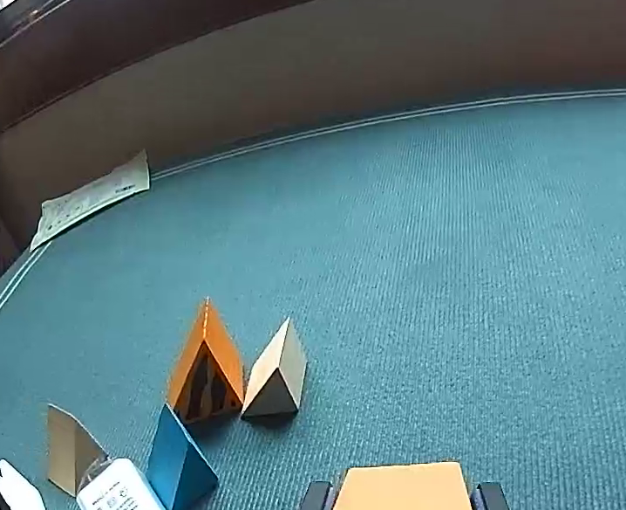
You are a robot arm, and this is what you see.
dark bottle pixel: Dark bottle not found.
